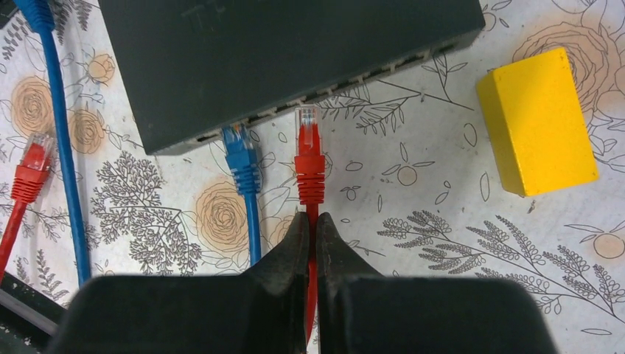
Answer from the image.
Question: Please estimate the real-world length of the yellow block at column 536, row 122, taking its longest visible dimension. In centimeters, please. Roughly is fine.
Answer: It's 5 cm long.

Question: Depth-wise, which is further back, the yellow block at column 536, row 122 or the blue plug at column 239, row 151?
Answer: The more distant is the blue plug.

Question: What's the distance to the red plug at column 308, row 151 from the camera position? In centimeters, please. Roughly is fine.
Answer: 14 cm from the camera.

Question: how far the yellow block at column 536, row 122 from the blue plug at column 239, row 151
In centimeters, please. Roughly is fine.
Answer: approx 12 cm

